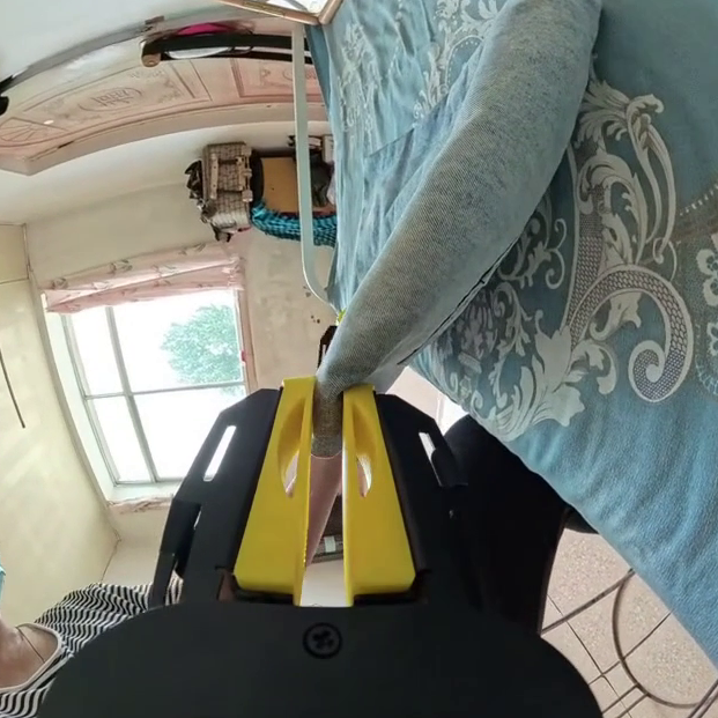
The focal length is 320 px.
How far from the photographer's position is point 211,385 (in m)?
3.414

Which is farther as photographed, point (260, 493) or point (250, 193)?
point (250, 193)

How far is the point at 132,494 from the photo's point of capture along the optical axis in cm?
339.0

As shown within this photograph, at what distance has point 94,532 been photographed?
2.923 meters

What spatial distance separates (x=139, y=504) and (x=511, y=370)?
180.01 inches

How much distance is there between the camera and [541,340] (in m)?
0.227

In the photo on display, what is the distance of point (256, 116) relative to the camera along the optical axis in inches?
63.68

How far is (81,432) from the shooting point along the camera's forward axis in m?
3.008

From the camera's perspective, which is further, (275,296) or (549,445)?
(275,296)

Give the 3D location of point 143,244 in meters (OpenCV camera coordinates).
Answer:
(-2.025, -1.151, 2.619)

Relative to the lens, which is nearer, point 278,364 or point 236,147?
point 236,147

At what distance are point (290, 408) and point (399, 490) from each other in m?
0.043

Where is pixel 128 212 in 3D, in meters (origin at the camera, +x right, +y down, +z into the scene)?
(-2.145, -1.469, 2.478)

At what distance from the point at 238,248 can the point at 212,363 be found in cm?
128.6

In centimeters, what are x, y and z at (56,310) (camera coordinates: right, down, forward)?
(-320.8, -61.7, 253.7)

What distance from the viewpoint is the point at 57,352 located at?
2.736 meters

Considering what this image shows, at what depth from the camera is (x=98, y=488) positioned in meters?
3.144

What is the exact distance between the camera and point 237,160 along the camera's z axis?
1.912 m

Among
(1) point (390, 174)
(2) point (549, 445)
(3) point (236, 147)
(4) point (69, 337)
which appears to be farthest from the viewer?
(4) point (69, 337)

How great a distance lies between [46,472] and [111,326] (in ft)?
6.056

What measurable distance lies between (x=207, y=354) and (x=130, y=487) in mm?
2299

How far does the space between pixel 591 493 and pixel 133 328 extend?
3.878 metres

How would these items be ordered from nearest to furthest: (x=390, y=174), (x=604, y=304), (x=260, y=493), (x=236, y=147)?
(x=260, y=493) < (x=604, y=304) < (x=390, y=174) < (x=236, y=147)
